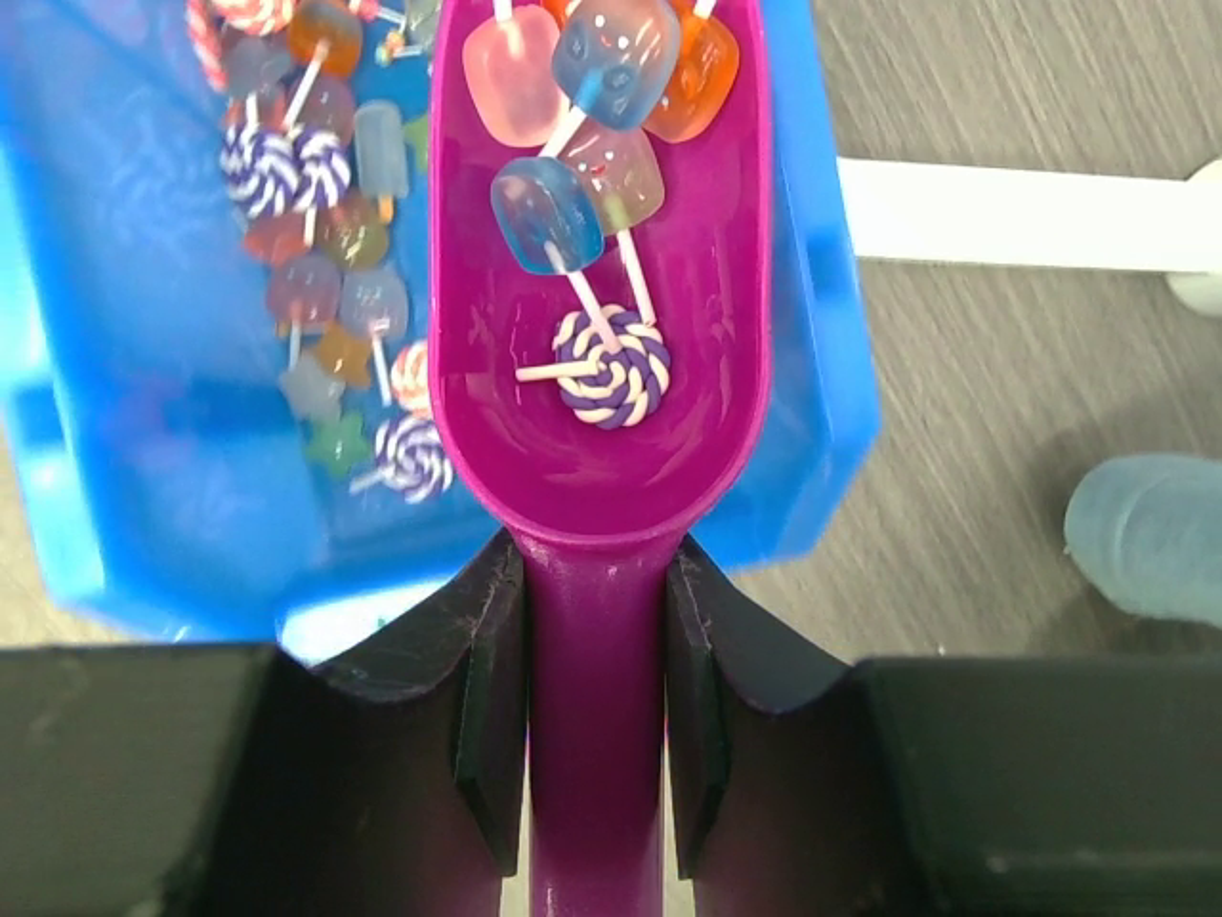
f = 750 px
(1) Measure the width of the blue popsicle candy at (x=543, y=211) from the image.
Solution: ~1.6 centimetres
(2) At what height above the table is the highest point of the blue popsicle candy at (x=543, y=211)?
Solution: ~12.7 centimetres
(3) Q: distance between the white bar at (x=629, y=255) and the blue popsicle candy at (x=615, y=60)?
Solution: ~3.2 centimetres
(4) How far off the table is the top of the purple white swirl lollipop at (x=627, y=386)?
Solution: ~12.3 centimetres
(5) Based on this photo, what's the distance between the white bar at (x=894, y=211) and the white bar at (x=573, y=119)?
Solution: ~15.5 centimetres
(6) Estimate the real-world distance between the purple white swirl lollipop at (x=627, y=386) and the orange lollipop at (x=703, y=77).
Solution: ~5.4 centimetres
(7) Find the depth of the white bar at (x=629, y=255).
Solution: ~13.6 centimetres
